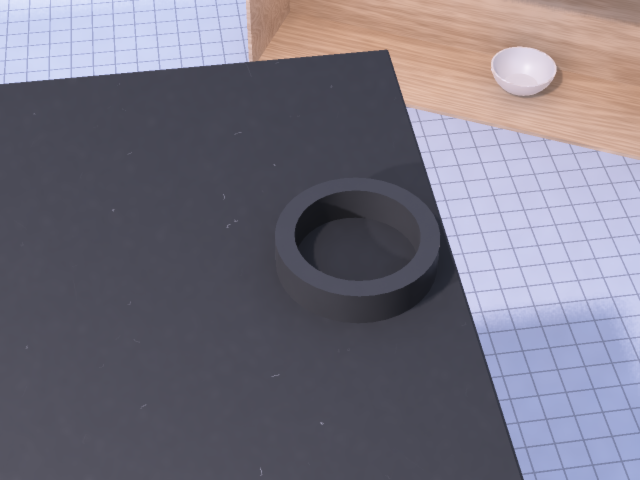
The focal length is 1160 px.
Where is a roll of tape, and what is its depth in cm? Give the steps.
Location: (350, 293)
Endpoints: (275, 250), (438, 250)
Apparent size = 438 - 275 = 163 px
Actual size ≈ 9.7 cm
Depth = focal length × actual size / apparent size = 1160 × 9.7 / 163 = 69.0 cm
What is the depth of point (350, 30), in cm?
204.1
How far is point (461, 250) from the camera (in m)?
1.680
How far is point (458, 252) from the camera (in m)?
1.677
